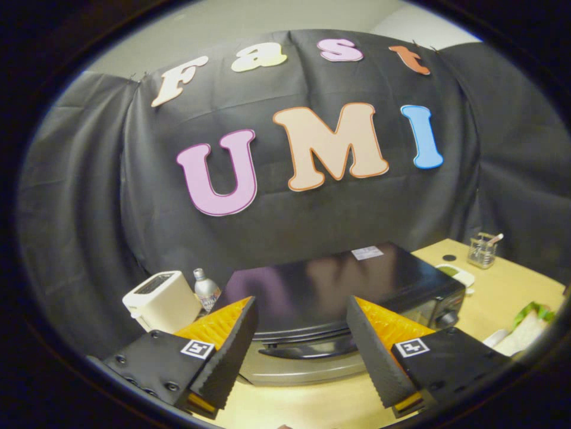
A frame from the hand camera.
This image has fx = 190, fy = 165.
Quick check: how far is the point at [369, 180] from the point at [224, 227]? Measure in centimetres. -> Best guess: 51.8 centimetres.
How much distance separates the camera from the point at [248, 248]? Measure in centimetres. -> The point at [248, 248] sits about 64.2 centimetres away.
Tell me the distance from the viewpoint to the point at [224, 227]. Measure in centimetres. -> It's 63.3 centimetres away.
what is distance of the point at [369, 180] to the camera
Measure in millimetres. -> Roughly 607 millimetres.
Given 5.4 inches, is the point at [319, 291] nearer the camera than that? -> no
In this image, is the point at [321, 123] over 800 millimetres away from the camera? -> no
